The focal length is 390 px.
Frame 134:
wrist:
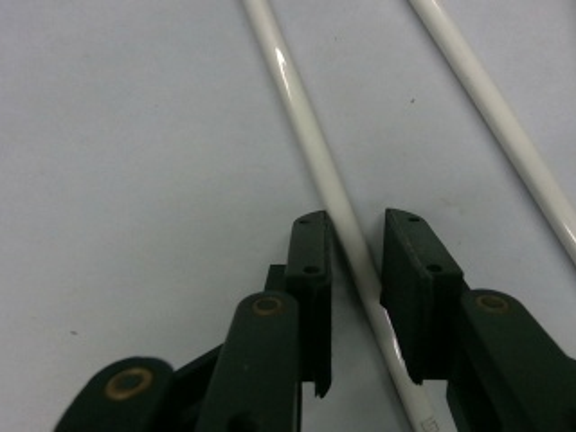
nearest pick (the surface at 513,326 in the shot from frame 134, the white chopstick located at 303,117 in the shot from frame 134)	the surface at 513,326 in the shot from frame 134
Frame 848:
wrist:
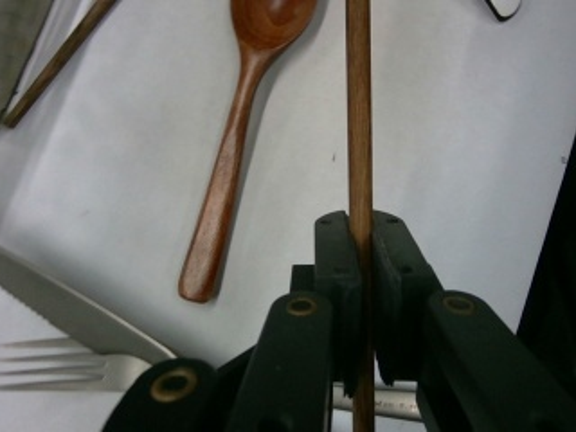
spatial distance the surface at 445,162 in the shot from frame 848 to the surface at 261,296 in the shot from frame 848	10 cm
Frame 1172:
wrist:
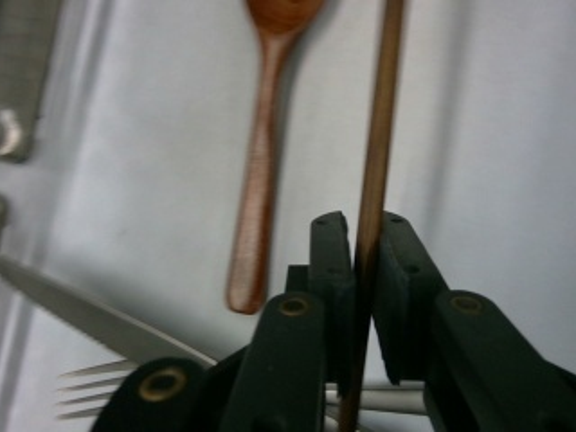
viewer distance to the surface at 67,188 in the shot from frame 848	20 cm
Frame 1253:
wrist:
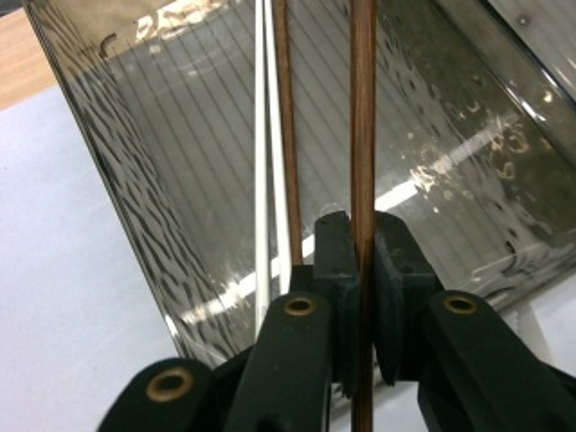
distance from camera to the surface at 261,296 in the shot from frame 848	18 cm
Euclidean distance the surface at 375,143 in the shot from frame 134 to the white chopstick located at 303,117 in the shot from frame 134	2 cm
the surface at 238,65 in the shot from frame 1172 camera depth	18 cm
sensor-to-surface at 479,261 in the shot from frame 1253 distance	20 cm
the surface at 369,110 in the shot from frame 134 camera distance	10 cm
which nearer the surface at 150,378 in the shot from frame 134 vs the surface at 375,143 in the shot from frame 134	the surface at 150,378 in the shot from frame 134
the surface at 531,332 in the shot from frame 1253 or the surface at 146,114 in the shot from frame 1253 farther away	the surface at 146,114 in the shot from frame 1253
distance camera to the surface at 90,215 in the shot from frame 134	11 cm
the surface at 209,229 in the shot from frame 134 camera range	11 cm
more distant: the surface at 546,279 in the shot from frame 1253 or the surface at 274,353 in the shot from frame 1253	the surface at 546,279 in the shot from frame 1253
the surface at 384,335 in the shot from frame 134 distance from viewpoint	11 cm
